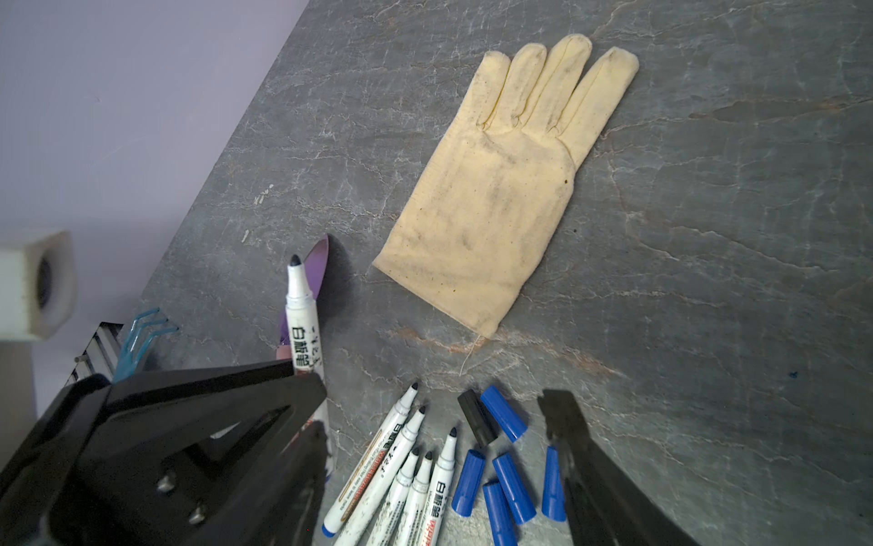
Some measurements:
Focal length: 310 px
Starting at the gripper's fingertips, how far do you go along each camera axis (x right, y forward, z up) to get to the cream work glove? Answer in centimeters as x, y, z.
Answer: (3.1, 16.1, 8.2)
